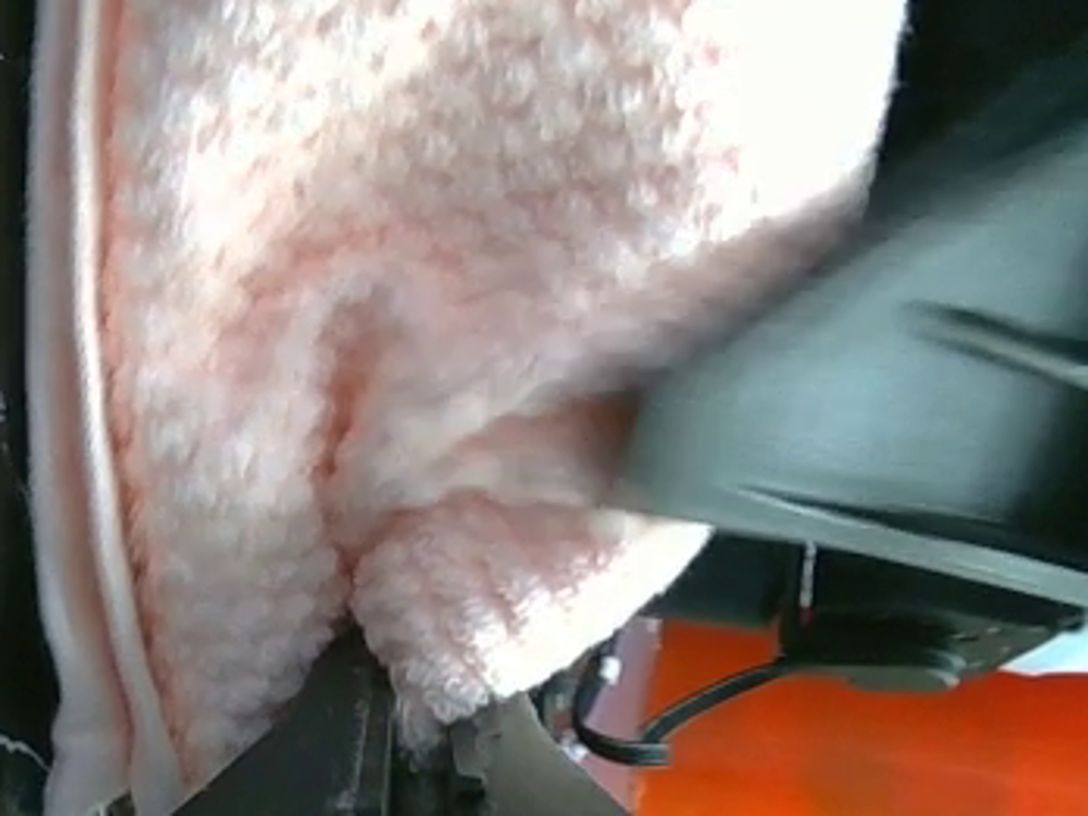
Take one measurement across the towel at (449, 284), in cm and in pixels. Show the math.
Real span ≈ 6.8 cm
Edge pixels: (32, 284), (776, 284)
Span in the image = 776 - 32 = 744 px
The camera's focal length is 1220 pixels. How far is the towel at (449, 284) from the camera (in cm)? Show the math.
Depth = focal length × real span / span in the image = 1220 × 6.8 / 744 = 11.2 cm
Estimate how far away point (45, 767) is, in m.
0.124
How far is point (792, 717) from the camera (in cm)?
80.8
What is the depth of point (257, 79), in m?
0.106
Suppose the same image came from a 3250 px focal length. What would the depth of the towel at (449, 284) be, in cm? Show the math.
Depth = focal length × real span / span in the image = 3250 × 6.8 / 744 = 29.7 cm
